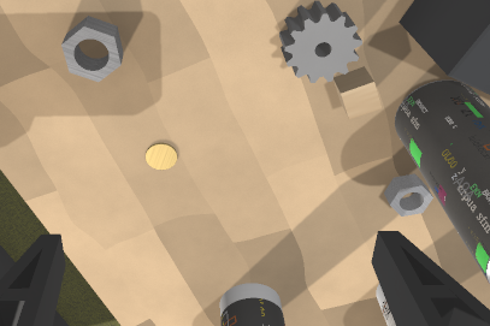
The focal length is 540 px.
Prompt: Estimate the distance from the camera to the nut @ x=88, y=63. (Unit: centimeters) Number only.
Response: 33.3

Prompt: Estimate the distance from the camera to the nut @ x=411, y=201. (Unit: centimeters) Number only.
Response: 38.9

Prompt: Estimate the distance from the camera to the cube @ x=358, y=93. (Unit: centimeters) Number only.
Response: 32.6

